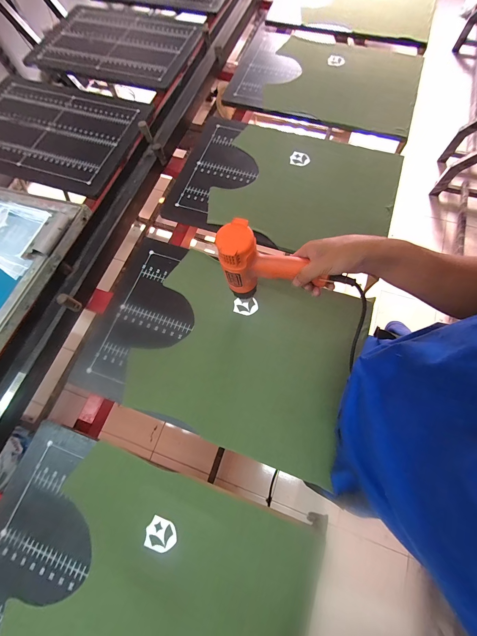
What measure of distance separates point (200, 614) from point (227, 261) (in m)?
0.611

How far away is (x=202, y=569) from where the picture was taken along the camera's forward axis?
469 mm

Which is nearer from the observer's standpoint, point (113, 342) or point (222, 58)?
point (113, 342)

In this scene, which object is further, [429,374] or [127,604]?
[127,604]

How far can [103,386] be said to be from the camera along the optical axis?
56.1cm

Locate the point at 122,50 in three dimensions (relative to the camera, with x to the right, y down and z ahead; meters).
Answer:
(-0.410, -0.949, 0.919)

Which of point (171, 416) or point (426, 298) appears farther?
point (171, 416)

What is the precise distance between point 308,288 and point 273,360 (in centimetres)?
21.6

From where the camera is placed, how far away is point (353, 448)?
1.238 ft

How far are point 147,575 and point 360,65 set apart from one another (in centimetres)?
148.8

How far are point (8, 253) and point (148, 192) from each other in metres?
0.381

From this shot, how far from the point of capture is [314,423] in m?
0.530

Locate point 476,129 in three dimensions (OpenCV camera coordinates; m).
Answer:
(1.324, -1.047, 1.441)

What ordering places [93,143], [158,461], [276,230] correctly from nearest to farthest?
[276,230] < [93,143] < [158,461]

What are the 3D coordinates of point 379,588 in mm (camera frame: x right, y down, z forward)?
(526, 1005, 964)

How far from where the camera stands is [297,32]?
0.913 m

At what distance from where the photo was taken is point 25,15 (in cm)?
157.0

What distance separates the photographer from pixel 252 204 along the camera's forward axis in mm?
705

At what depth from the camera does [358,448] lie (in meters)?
0.368

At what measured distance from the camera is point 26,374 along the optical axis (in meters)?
0.583

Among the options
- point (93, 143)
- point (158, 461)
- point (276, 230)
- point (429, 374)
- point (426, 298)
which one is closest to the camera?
point (429, 374)

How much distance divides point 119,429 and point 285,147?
1324mm

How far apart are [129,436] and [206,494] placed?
897 millimetres
